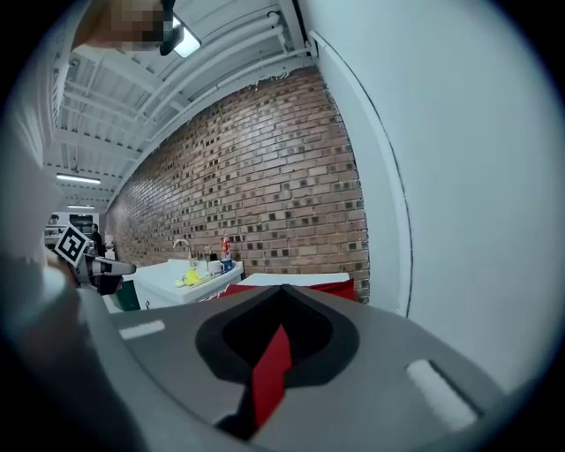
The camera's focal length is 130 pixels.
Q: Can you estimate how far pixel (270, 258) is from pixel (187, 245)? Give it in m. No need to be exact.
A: 0.87 m
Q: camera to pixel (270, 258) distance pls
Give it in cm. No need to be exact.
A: 88 cm
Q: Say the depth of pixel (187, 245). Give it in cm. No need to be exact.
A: 112 cm
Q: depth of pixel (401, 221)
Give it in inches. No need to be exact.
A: 13 in
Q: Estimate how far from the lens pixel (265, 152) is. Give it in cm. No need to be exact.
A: 90 cm
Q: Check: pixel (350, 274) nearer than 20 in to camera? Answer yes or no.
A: No
